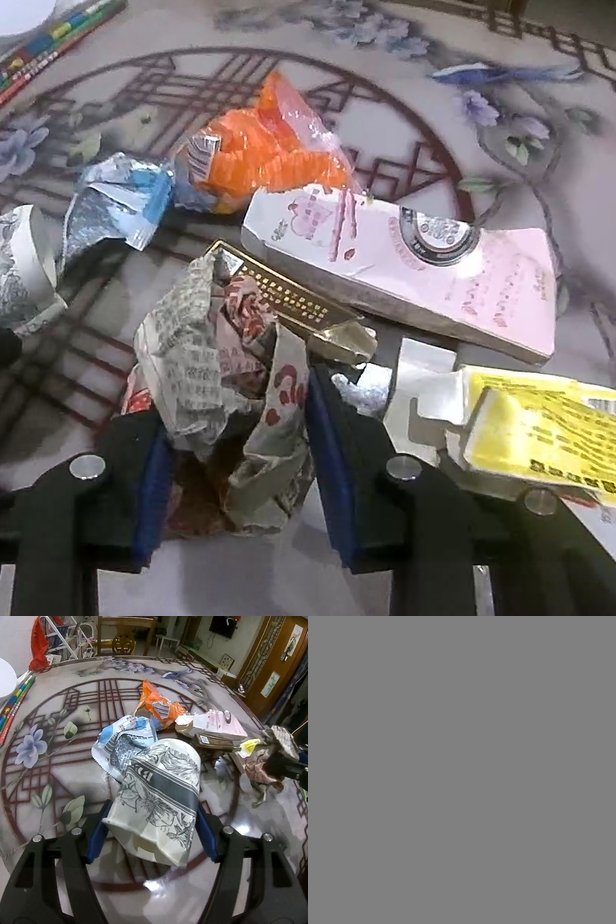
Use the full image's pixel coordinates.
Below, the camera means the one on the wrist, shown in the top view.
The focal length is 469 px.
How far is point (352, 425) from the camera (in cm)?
9.1
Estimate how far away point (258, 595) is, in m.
0.16
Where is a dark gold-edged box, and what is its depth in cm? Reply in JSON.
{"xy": [289, 294], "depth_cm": 19.4}
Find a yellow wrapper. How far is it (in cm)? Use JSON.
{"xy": [562, 431], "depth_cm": 14.3}
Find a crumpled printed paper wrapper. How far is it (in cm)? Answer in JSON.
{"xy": [228, 362], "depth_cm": 9.7}
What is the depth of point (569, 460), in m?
0.14
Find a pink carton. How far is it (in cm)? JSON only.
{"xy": [410, 264], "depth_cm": 20.0}
